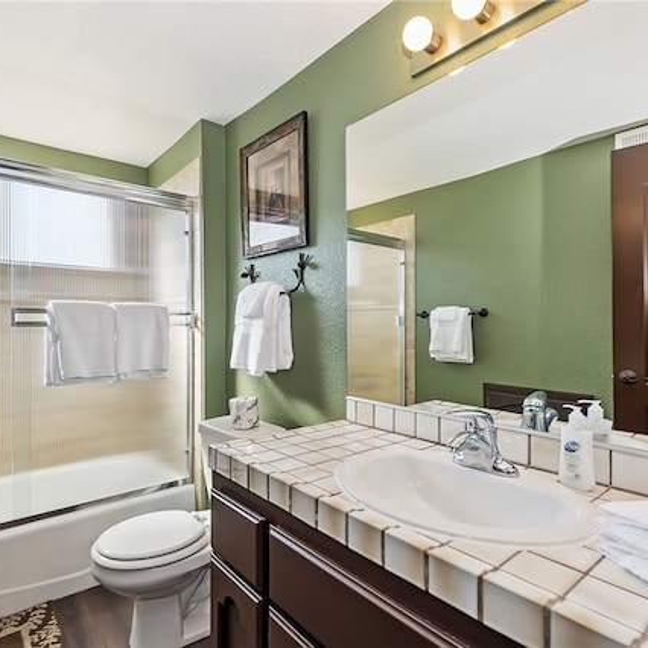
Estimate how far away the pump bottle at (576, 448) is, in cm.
88.2
